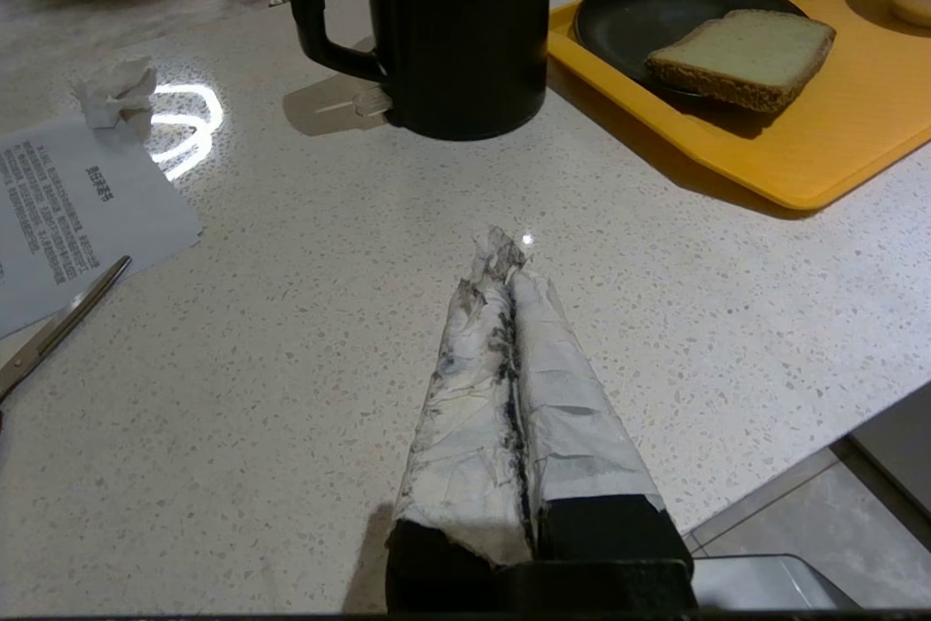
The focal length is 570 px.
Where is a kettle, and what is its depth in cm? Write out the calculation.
Position in the image: (460, 64)
Opposite edges: (335, 70), (546, 70)
Size in the image = 546 - 335 = 211 px
Physical size ≈ 16.2 cm
Distance = focal length * physical size / size in the image = 570 * 16.2 / 211 = 43.8 cm
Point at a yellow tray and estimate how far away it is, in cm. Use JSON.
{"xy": [847, 129], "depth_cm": 43.3}
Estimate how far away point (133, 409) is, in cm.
33.0
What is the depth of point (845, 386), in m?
0.30
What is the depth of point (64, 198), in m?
0.45
